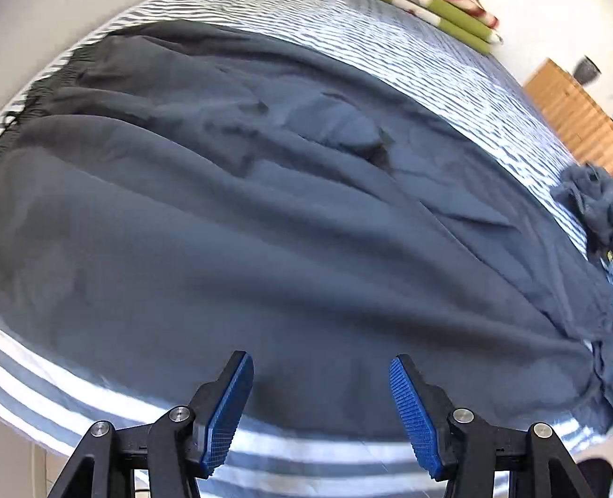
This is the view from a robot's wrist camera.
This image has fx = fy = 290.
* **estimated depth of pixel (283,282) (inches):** 6.3
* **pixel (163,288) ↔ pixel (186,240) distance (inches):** 1.2
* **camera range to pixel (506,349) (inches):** 7.4
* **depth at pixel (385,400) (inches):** 5.9
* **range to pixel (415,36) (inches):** 24.8
